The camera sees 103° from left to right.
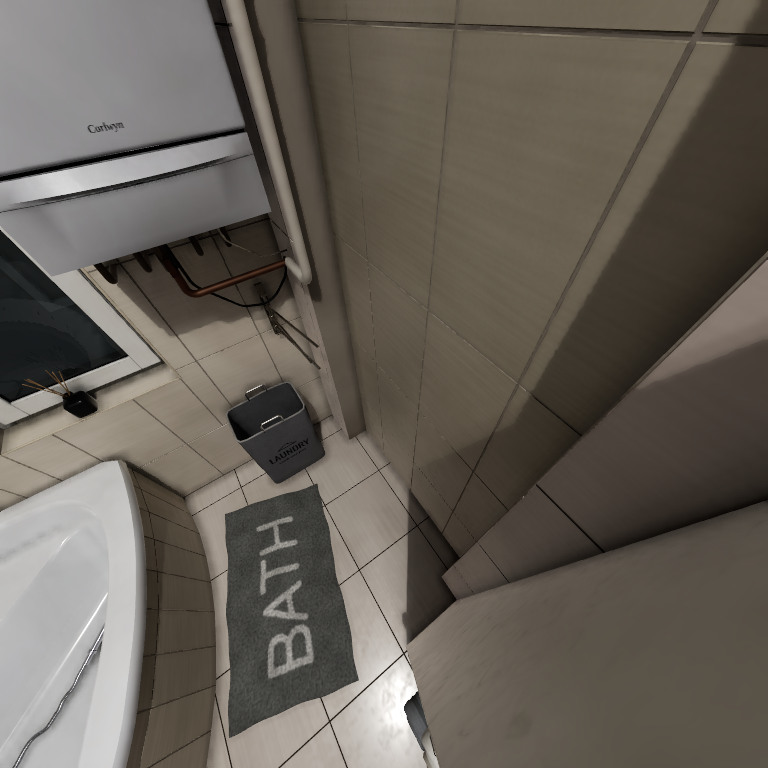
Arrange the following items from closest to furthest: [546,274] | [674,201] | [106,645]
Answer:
1. [674,201]
2. [546,274]
3. [106,645]

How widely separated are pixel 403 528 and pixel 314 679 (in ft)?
2.160

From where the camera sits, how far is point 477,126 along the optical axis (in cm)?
38.7

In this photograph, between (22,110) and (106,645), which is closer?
(22,110)

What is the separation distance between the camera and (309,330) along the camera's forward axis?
129.6cm

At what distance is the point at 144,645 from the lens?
92.2 cm

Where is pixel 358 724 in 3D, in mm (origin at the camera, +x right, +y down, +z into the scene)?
(-94, 1250, 1117)

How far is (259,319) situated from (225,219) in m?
0.580

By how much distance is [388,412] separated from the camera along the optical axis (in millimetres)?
1302

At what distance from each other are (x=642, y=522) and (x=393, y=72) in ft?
2.214

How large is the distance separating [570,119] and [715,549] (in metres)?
0.390

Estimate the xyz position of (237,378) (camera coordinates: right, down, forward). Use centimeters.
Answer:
(-64.5, -2.4, 133.9)

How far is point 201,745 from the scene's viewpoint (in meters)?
1.058

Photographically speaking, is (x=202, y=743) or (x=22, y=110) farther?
(x=202, y=743)

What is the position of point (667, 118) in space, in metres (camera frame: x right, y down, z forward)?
(0.233, -0.218, 0.250)

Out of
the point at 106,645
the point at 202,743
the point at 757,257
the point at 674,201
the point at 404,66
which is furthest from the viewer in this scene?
the point at 202,743

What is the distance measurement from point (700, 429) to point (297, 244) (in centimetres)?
79.9

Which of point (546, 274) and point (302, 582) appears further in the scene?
point (302, 582)

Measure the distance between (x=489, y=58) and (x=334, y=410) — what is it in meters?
1.585

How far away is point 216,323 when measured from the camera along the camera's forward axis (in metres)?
1.123

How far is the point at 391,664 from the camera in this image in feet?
3.981

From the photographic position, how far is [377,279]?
0.814 m

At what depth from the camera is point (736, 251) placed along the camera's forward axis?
252 mm
